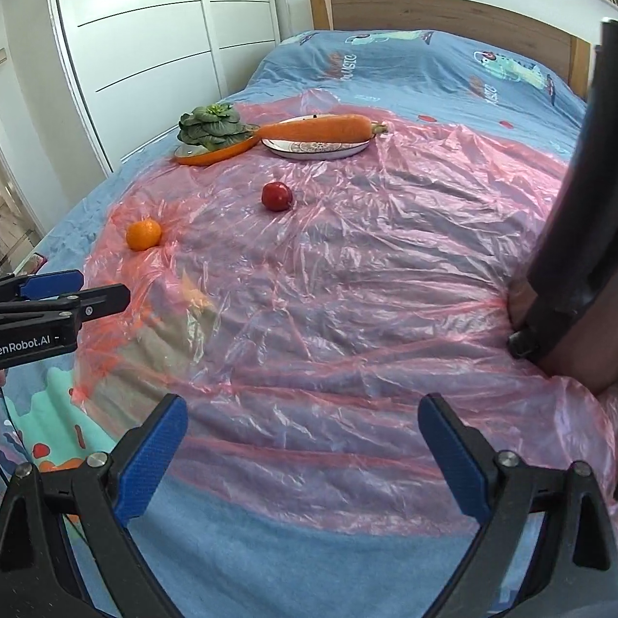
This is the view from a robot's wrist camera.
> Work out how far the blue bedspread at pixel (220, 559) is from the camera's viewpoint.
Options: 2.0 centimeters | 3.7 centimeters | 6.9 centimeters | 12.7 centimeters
12.7 centimeters
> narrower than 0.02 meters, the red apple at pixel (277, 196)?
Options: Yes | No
No
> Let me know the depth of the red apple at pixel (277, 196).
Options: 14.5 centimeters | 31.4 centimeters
31.4 centimeters
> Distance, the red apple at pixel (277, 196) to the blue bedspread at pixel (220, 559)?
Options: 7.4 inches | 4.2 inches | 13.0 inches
13.0 inches
